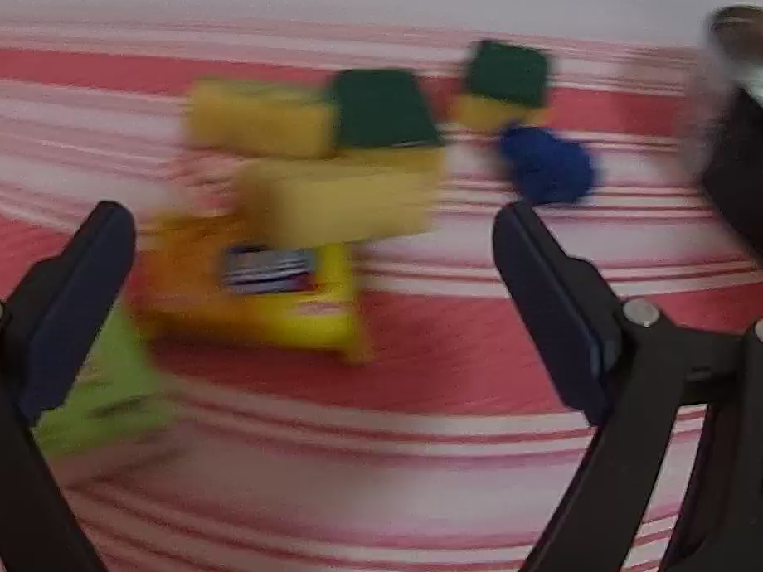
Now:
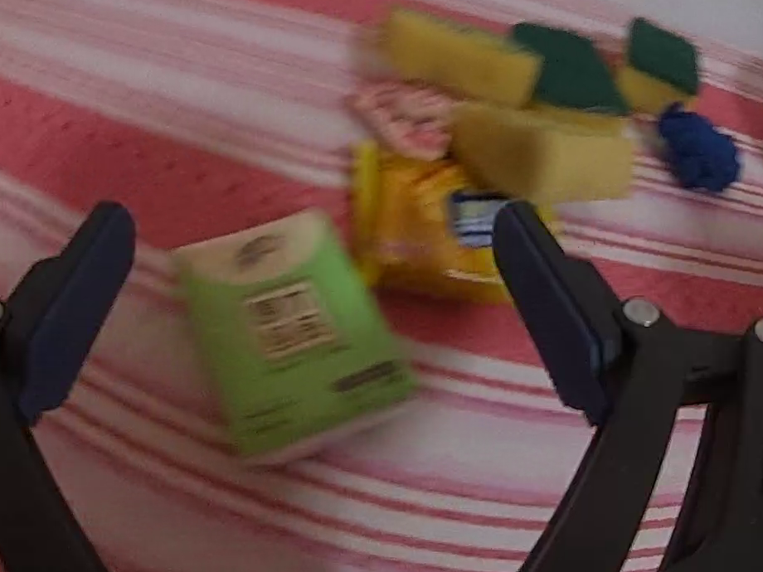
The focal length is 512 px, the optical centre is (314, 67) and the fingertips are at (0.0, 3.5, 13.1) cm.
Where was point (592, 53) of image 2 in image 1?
[415, 87]
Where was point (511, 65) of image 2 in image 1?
[302, 118]
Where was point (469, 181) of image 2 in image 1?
[249, 234]
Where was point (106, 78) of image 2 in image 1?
out of view
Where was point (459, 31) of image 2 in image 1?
[253, 94]
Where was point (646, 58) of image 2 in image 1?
[486, 79]
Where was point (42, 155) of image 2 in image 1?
out of view
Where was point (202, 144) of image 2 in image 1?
[47, 224]
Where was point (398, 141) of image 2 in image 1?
[195, 203]
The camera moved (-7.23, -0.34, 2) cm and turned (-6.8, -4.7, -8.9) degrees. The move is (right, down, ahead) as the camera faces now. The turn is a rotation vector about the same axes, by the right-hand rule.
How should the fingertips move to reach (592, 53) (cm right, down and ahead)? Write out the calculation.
Match in image 1: (415, 87)
Lens distortion: too large to triangulate
Depth by eye ≈ 24.3 cm
Right of the camera ≈ 14.8 cm
Down from the camera ≈ -0.7 cm
Offset = (right, down, depth) - fingertips = (14.8, -0.7, 24.3) - (0.0, 3.5, 13.1) = (14.8, -4.2, 11.2) cm
Between the fingers? no
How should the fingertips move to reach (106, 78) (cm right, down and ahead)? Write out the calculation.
Match in image 1: out of view, so can't triangulate
Depth by eye ≈ 24.2 cm
Right of the camera ≈ -10.4 cm
Down from the camera ≈ 0.6 cm
Offset = (right, down, depth) - fingertips = (-10.4, 0.6, 24.2) - (0.0, 3.5, 13.1) = (-10.4, -2.9, 11.1) cm
Between the fingers? no
